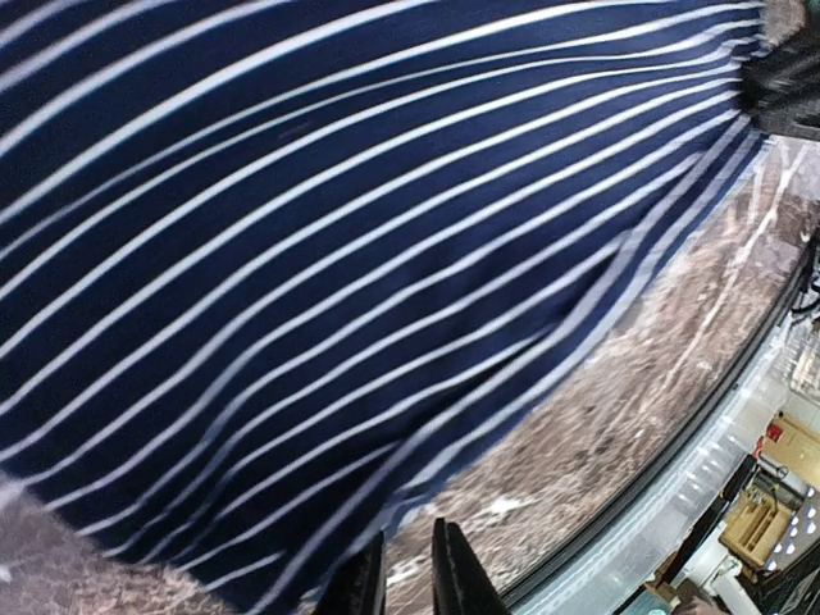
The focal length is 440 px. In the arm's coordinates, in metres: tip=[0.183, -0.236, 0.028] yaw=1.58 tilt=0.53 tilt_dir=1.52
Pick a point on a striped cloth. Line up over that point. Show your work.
Striped cloth: at (317, 237)
Going straight down, the gripper lands at: (383, 507)
Offset right in the image ≈ -0.007 m
Offset up in the image ≈ 0.069 m
Image right, in the arm's axes = (cos(yaw), sin(yaw)) = (cos(1.58), sin(1.58)) = (-0.009, 1.000)
Image up, in the arm's axes = (-sin(yaw), cos(yaw)) = (-1.000, -0.009)
Move = offset right · image right + offset up · image up = -0.007 · (-0.009, 1.000) + 0.069 · (-1.000, -0.009) = (-0.069, -0.008) m
New position = tip + move = (0.183, -0.236) + (-0.069, -0.008) = (0.114, -0.244) m
Distance to move = √((-0.069)² + (-0.008)²) = 0.069 m
Lined up before the move (within 0.02 m)? 0.069 ≥ 0.02, so no
